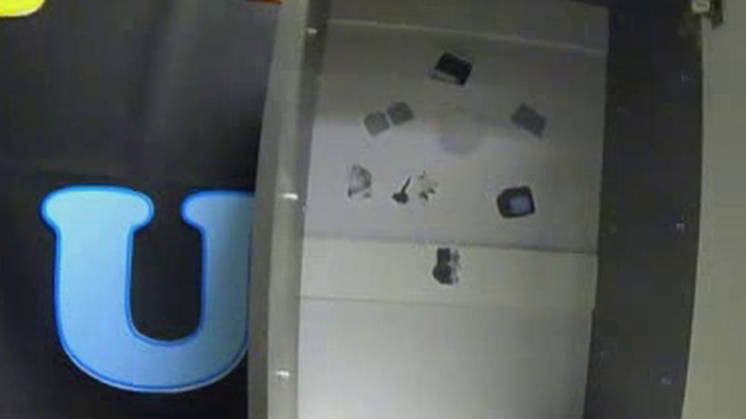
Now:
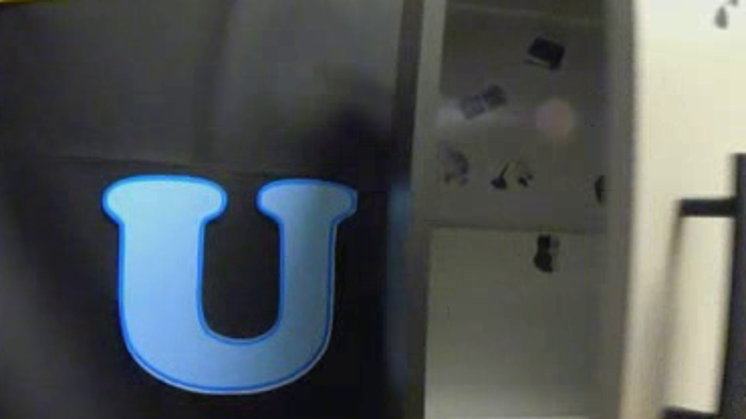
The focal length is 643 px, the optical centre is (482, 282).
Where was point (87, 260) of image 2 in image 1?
[28, 264]
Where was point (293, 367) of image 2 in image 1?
[214, 369]
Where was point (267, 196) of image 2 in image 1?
[191, 206]
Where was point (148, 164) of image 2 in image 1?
[84, 174]
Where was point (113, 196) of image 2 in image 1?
[52, 204]
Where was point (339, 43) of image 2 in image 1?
[264, 59]
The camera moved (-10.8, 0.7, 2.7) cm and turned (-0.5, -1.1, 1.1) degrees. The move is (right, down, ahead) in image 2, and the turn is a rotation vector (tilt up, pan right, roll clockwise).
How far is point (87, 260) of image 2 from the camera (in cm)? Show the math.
In image 1: (28, 264)
Lens distortion: too large to triangulate
Depth by eye ~ 69.7 cm
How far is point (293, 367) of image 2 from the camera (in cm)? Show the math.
In image 1: (214, 369)
Lens distortion: too large to triangulate
Depth by eye ~ 81.7 cm
